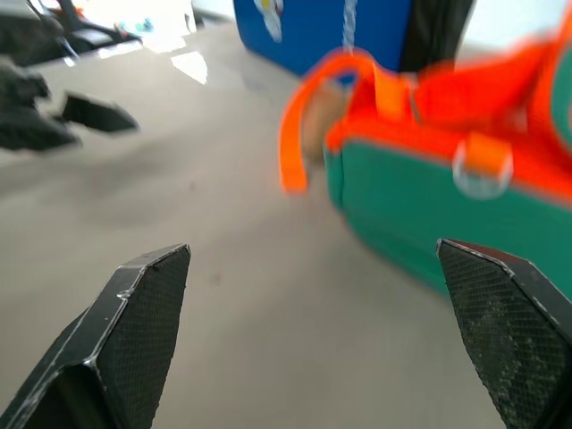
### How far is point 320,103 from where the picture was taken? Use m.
Estimated at 0.319 metres.

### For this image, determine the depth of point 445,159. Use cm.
It's roughly 19.1 centimetres from the lens.

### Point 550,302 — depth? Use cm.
Approximately 6.3 centimetres.

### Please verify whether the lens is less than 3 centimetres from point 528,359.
no

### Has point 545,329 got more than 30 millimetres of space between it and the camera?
yes

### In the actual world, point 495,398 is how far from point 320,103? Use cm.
Around 28.2 centimetres, point to point.

